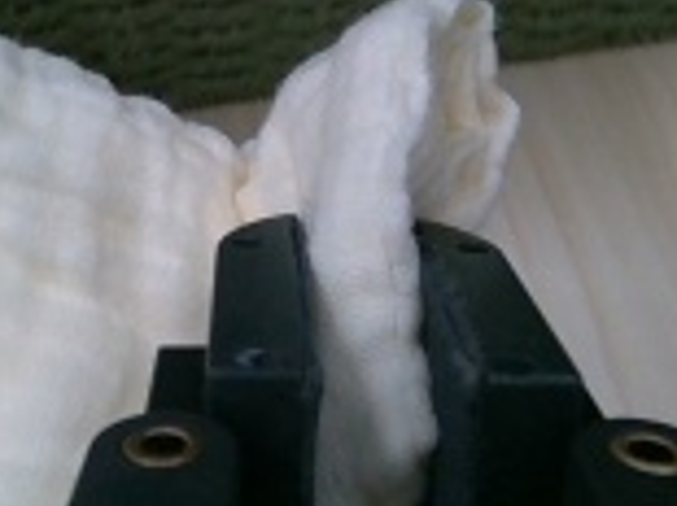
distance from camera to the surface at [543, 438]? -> It's 0.074 meters away.
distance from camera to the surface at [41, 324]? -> It's 0.099 meters away.
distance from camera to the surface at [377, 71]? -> It's 0.095 meters away.
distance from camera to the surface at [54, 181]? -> It's 0.105 meters away.
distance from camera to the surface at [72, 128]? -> It's 0.107 meters away.
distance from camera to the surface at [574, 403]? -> It's 0.074 meters away.
